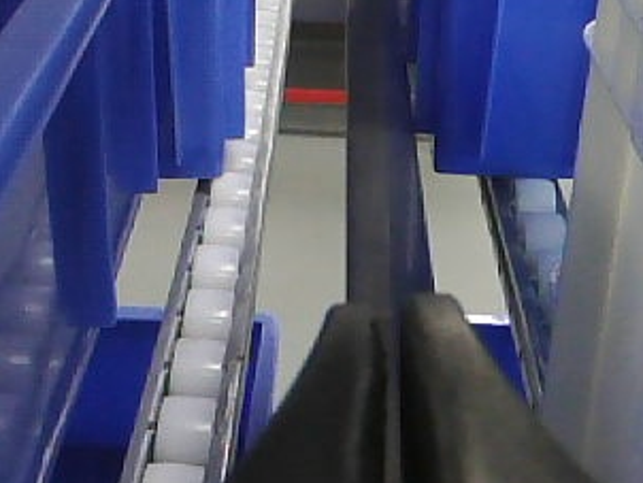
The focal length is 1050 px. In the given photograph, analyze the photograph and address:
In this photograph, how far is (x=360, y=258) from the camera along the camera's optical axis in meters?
0.483

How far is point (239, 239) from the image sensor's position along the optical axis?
21.05 inches

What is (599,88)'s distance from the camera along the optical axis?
287 mm

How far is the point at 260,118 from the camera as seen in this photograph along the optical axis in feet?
2.125

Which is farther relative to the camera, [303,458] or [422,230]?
[422,230]

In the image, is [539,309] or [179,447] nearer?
[179,447]

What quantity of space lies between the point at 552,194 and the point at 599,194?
0.308m

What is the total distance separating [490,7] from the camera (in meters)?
0.528

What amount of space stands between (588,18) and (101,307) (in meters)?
0.282

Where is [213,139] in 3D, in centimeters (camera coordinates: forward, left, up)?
(56.3, 5.8, 5.4)

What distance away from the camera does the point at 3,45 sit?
0.933 feet

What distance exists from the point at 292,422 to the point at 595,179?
226mm

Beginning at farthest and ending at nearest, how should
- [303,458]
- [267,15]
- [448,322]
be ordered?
1. [267,15]
2. [448,322]
3. [303,458]

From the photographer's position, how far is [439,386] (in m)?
0.100

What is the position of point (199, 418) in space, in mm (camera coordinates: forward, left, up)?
(422, 47, -67)

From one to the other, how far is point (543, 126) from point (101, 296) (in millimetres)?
264

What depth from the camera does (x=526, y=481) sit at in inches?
3.31

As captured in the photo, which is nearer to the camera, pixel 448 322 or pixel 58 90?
pixel 448 322

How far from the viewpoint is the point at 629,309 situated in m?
0.280

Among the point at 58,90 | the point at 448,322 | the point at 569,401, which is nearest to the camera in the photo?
the point at 448,322

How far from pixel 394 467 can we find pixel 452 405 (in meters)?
0.046

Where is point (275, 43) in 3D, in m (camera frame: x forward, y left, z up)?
(0.774, 0.035, 0.146)
